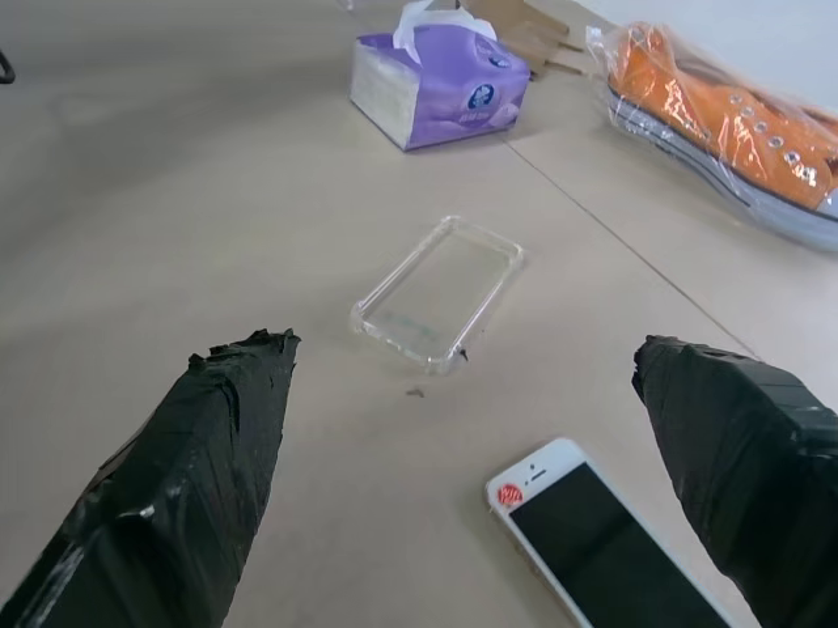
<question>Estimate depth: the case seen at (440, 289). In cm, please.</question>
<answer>31.1 cm.</answer>
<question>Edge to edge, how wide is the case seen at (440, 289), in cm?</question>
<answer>6.4 cm.</answer>
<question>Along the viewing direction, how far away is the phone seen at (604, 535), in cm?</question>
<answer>22.0 cm.</answer>
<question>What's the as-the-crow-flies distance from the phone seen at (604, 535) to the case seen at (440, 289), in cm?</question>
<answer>15.7 cm.</answer>
